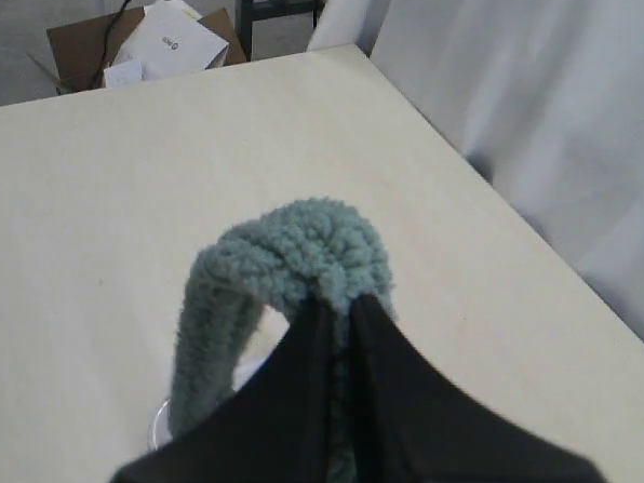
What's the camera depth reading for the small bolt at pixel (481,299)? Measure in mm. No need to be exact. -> not in this picture
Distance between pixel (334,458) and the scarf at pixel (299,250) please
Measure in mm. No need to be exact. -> around 45 millimetres
